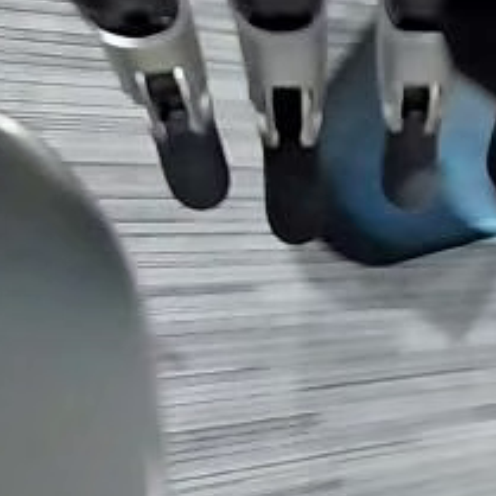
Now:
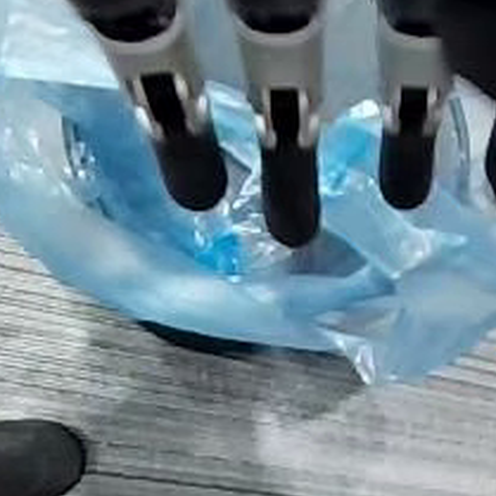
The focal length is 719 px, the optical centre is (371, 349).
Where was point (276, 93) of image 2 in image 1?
on the gripper
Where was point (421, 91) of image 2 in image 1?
on the gripper
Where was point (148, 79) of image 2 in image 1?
on the gripper
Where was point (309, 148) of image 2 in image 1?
on the gripper
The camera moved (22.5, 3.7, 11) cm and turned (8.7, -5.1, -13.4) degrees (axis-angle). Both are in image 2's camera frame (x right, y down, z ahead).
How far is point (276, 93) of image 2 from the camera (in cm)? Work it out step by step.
Same point in image 1: it moves with the camera, so can't triangulate
Depth by eye: about 14.3 cm
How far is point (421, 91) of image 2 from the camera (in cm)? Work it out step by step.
Same point in image 1: it moves with the camera, so can't triangulate
Depth by eye: about 15.4 cm
